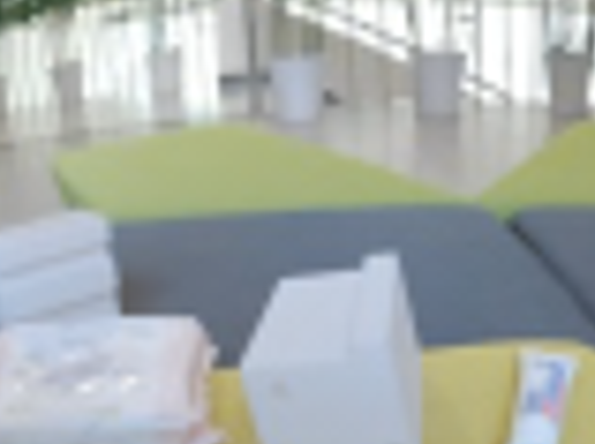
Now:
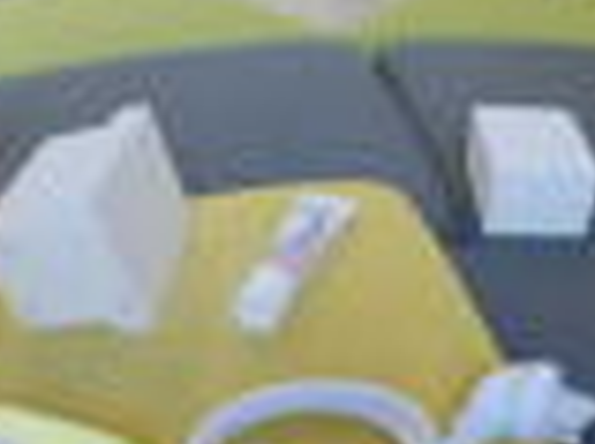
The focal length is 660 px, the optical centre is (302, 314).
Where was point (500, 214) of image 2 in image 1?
out of view
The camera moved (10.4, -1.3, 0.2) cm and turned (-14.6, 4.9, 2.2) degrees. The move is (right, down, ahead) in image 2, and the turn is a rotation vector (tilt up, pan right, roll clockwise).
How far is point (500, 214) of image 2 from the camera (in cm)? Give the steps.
In image 1: out of view, so can't triangulate
Depth by eye: about 45.2 cm
